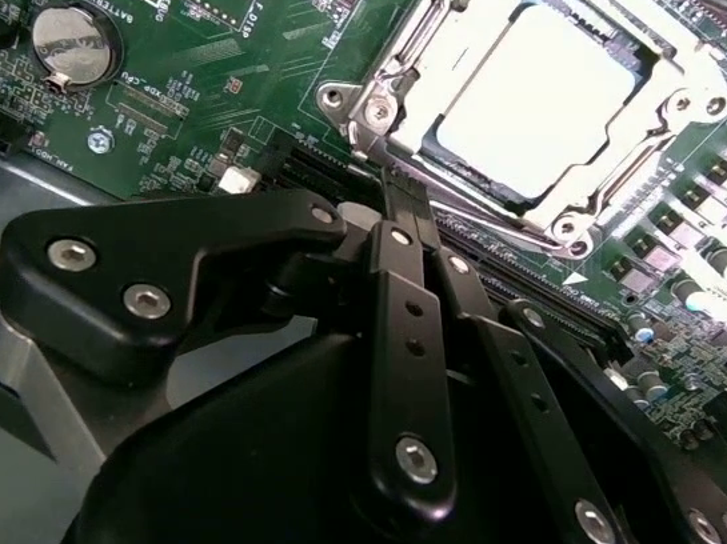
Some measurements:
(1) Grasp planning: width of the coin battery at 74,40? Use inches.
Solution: 0.9
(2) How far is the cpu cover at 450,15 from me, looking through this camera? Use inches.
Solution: 5.2
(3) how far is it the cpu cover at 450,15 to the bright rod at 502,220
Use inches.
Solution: 2.5
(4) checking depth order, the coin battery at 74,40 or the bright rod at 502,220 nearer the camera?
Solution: coin battery
